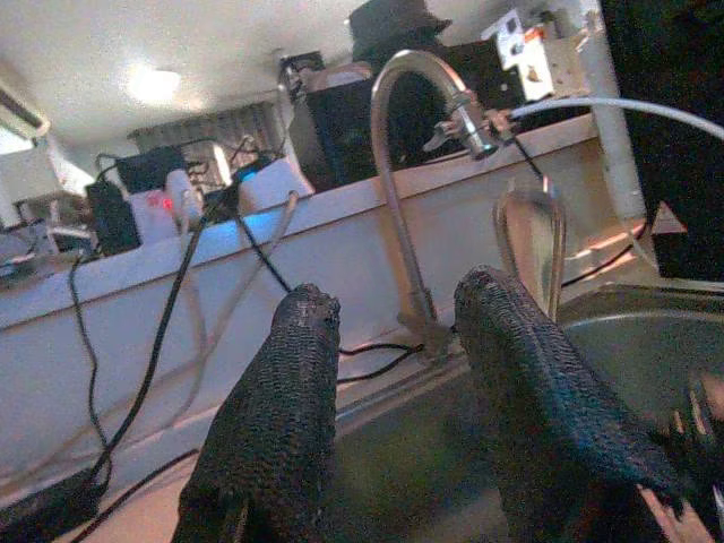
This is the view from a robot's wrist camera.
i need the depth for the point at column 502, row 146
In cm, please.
It's roughly 35.8 cm from the lens.
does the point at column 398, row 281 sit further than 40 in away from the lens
nope
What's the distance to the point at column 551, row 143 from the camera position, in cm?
Somewhere near 65.8 cm.
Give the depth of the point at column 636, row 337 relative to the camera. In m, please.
The camera is 0.524 m from the point at column 636, row 337.
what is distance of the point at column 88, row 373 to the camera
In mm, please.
Depth: 458 mm.
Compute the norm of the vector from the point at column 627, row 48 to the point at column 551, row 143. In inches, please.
That's roughly 6.5 in.
